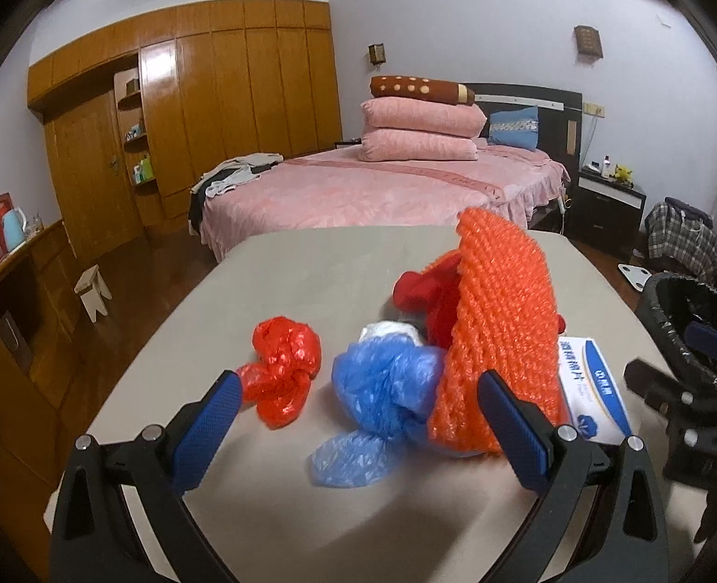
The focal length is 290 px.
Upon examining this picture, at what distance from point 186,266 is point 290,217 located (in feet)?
4.937

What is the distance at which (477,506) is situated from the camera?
119mm

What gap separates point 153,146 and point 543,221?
3.187 meters

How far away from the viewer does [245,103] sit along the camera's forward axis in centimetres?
239.2

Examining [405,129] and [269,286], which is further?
[405,129]

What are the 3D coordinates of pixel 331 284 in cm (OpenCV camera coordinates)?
(-3.1, -0.8, 33.1)

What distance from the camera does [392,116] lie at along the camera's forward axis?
3.975ft

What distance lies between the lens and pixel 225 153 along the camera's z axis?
99.02 inches

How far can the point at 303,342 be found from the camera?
0.696ft

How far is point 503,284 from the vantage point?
5.64 inches

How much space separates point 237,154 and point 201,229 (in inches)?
60.44

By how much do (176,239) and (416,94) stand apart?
7.674 feet

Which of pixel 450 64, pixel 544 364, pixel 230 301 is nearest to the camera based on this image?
pixel 544 364

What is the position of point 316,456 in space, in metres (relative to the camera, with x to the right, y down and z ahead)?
(-0.025, 0.095, 0.145)

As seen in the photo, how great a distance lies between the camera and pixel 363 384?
152 millimetres

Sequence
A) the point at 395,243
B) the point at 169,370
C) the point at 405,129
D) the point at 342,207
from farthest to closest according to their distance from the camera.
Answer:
the point at 405,129, the point at 342,207, the point at 395,243, the point at 169,370

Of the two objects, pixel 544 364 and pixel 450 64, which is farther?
pixel 450 64

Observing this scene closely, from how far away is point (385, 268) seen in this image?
0.352m

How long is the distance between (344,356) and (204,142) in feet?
10.076

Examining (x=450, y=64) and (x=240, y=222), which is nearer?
(x=240, y=222)

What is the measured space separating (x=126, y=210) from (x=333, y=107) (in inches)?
110.31

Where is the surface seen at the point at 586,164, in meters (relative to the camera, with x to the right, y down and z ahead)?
(1.604, -0.902, 1.387)

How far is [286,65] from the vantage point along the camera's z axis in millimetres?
2452
